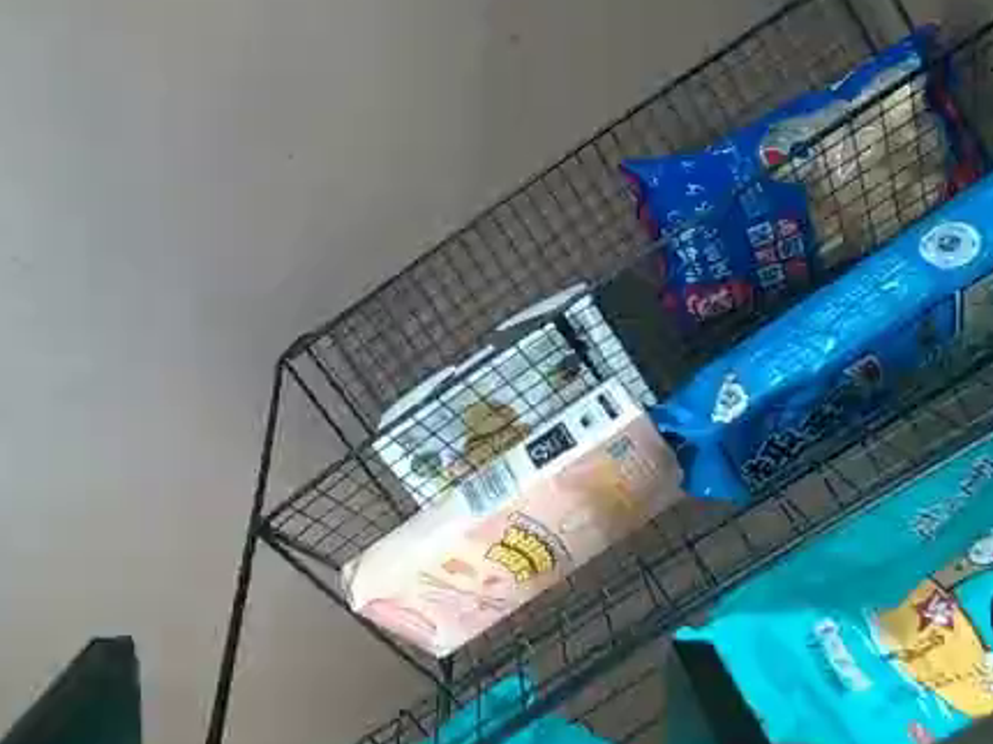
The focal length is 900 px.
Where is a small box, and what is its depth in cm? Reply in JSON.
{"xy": [590, 474], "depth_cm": 38.5}
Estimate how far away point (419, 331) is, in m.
0.576
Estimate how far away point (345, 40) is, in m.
0.548
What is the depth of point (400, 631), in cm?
40.9
